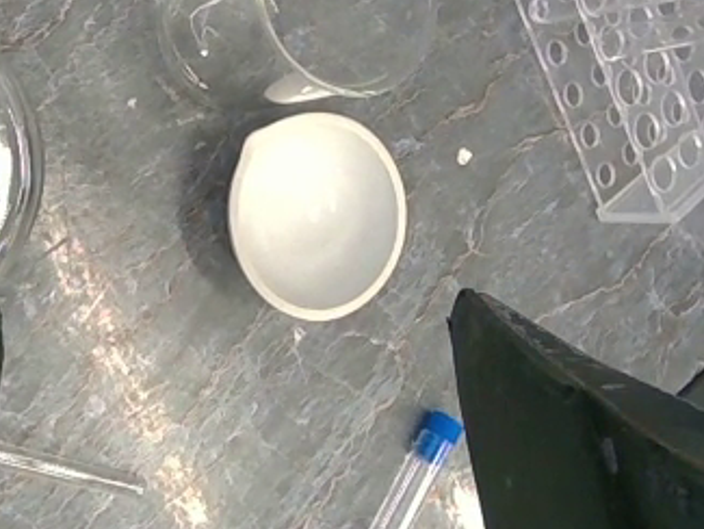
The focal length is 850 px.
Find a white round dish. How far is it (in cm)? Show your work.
Position in the image: (317, 198)
Opposite edges: (318, 113), (318, 319)
Size in pixels = 319 - 113 = 206 px
True size ≈ 6.5 cm
Distance = focal length · true size / size in pixels = 850 · 6.5 / 206 = 26.8 cm
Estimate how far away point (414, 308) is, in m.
0.32
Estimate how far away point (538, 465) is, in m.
0.11
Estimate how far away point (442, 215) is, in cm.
32.1
